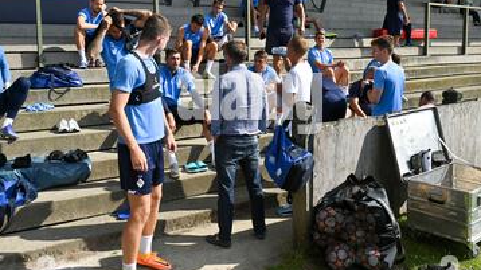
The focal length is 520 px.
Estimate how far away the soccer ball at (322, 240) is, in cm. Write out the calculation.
Endpoints: (313, 240), (334, 240)
Real span ≈ 16.7 cm
Span in pixels = 334 - 313 = 21 px
Depth = focal length × real span / span in pixels = 520 × 16.7 / 21 = 413.5 cm
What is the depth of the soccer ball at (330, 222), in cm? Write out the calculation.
Endpoints: (315, 220), (344, 220)
Real span ≈ 22.9 cm
Span in pixels = 344 - 315 = 29 px
Depth = focal length × real span / span in pixels = 520 × 22.9 / 29 = 410.6 cm
